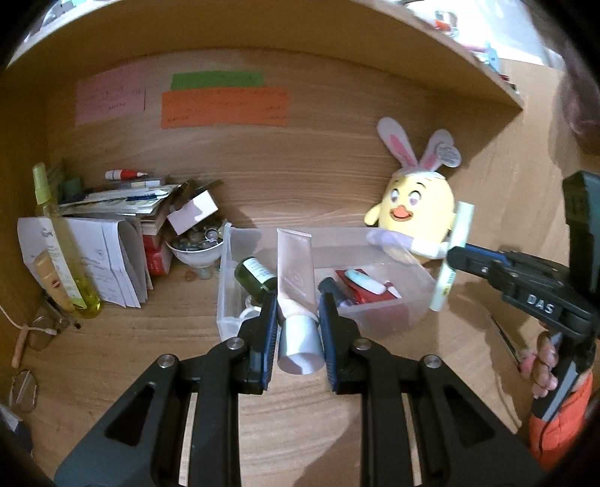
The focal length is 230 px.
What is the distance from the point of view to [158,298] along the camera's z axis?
0.279 metres

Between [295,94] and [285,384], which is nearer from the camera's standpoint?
[285,384]

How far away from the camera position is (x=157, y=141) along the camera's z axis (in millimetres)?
292

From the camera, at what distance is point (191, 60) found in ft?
0.782

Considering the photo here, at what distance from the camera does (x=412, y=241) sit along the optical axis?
33.9 cm

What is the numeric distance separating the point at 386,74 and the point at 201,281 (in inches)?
19.25

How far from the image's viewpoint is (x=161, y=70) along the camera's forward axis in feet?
0.757

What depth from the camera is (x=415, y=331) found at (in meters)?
0.278

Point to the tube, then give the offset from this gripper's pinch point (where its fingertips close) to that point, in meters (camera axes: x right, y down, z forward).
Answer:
[295, 262], offset (-0.003, -0.021, 0.022)

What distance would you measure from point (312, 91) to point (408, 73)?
0.185m

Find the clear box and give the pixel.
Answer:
(390, 318)

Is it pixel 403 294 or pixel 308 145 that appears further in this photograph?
pixel 308 145

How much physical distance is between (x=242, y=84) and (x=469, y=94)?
412 mm

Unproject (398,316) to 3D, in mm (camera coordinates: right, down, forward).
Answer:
(117, 88, 246)

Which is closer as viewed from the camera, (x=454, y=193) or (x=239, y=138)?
(x=239, y=138)

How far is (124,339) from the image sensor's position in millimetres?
208

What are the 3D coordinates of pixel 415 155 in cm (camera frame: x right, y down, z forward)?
(25.3, -19.1, 43.3)

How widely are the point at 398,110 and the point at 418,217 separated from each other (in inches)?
8.72

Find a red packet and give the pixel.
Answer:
(373,298)

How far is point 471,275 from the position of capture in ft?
1.157
